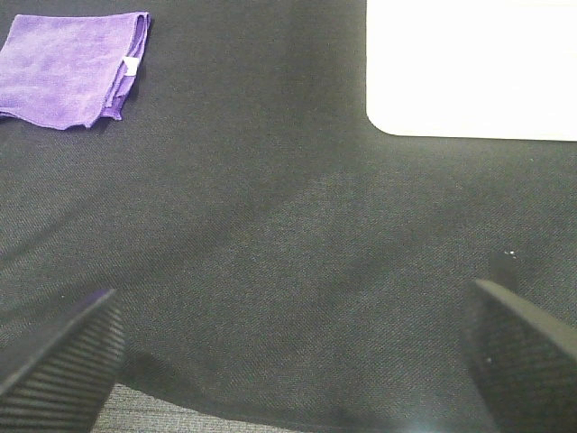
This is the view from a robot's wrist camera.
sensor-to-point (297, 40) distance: 49.5 cm
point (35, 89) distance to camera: 46.4 cm
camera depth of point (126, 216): 38.5 cm
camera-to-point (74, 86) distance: 46.4 cm
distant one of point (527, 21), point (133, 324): point (527, 21)
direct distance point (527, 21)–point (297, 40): 24.0 cm
